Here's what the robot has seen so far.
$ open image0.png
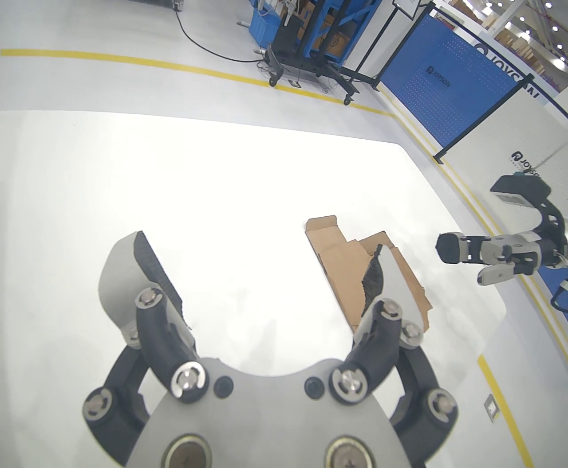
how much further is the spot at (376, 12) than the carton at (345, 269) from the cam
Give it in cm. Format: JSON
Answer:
{"result_cm": 197.3}
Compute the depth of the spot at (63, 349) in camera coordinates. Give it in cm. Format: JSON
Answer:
{"result_cm": 17.9}
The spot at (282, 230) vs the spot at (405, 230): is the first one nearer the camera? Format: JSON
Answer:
{"result": true}
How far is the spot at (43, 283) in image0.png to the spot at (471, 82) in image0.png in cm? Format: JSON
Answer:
{"result_cm": 363.6}
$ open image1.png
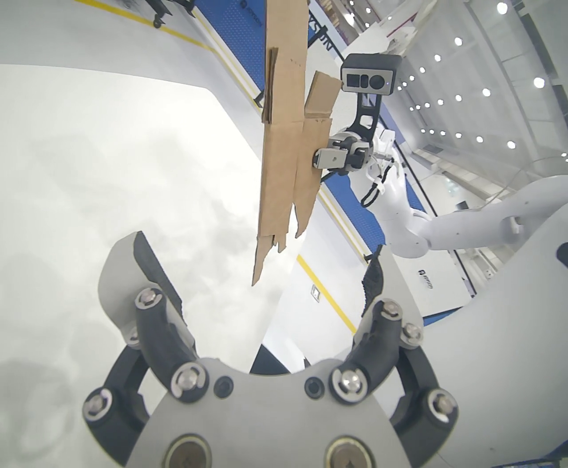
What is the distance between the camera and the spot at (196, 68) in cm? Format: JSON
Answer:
{"result_cm": 207.8}
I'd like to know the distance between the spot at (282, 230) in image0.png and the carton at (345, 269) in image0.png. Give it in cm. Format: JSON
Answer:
{"result_cm": 12.0}
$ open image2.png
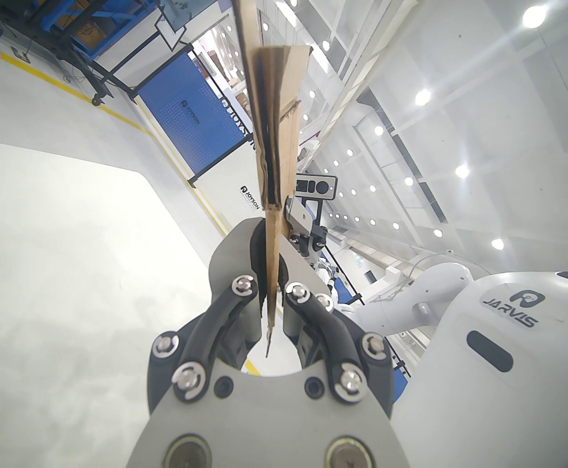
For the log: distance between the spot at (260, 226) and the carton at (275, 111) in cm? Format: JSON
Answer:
{"result_cm": 7.0}
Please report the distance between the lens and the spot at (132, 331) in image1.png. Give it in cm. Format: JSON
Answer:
{"result_cm": 7.6}
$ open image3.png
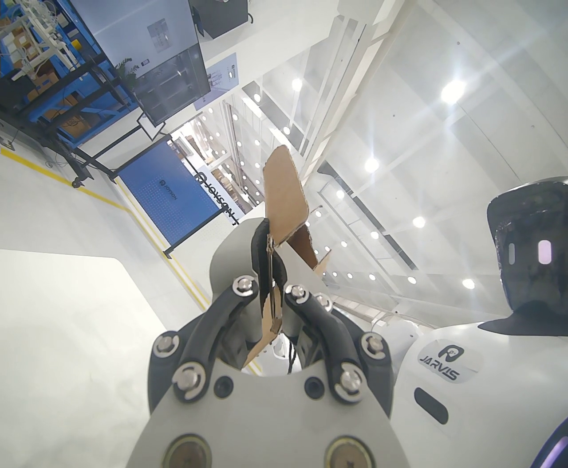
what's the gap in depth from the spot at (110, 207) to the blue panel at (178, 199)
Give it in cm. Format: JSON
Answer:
{"result_cm": 69.0}
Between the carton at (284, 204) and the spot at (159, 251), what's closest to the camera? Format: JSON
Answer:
{"result": "carton at (284, 204)"}
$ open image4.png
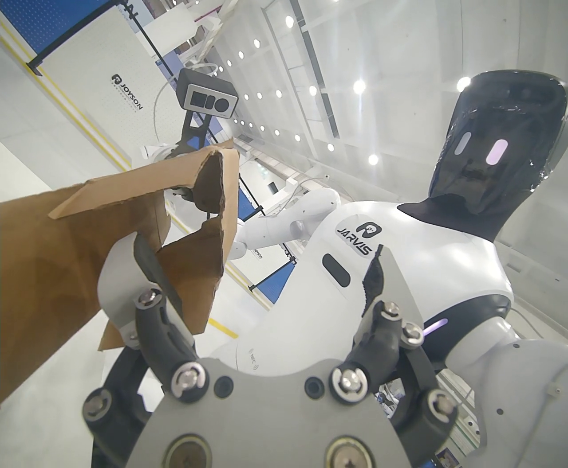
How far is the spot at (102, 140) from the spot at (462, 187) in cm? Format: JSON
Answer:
{"result_cm": 321.4}
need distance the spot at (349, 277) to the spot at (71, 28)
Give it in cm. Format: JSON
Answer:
{"result_cm": 329.9}
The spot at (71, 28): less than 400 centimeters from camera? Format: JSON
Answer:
{"result": true}
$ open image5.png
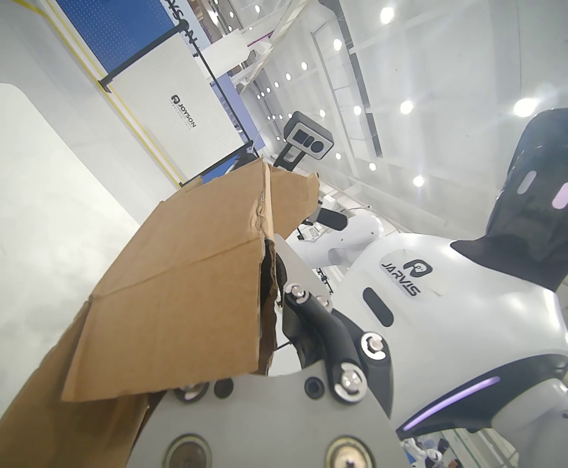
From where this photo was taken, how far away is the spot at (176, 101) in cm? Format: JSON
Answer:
{"result_cm": 246.3}
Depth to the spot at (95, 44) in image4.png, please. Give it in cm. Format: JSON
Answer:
{"result_cm": 190.7}
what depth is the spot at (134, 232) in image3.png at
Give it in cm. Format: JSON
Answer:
{"result_cm": 272.2}
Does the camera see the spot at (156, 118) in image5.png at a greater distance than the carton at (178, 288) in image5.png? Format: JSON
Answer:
{"result": true}
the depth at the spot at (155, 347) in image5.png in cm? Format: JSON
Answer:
{"result_cm": 6.4}
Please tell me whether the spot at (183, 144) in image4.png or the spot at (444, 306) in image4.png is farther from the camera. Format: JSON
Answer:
{"result": "spot at (183, 144) in image4.png"}
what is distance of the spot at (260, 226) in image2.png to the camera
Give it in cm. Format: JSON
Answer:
{"result_cm": 12.6}
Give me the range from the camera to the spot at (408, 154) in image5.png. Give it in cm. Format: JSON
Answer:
{"result_cm": 501.7}
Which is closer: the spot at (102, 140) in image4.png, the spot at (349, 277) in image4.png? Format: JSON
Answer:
{"result": "spot at (349, 277) in image4.png"}
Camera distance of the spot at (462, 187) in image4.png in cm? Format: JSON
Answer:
{"result_cm": 33.0}
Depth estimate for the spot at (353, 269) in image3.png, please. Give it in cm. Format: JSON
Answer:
{"result_cm": 750.4}
